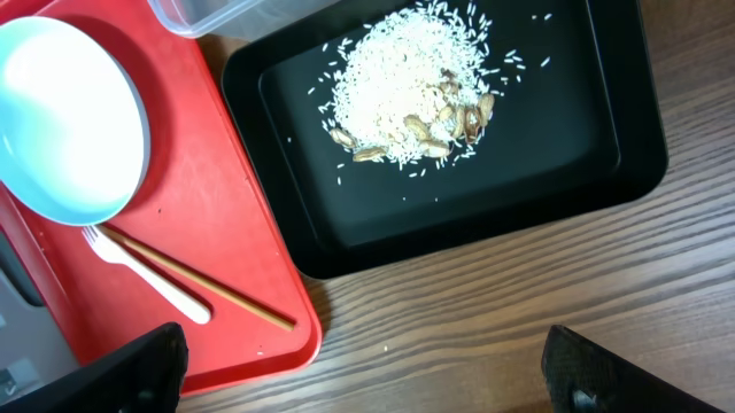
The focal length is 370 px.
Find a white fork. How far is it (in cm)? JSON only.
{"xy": [106, 247], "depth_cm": 37.4}
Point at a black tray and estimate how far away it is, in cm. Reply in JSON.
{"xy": [570, 160], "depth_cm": 27.7}
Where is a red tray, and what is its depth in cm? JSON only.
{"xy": [198, 213], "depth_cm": 35.1}
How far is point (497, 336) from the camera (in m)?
0.327
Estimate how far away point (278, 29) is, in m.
0.258
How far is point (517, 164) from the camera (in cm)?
28.4
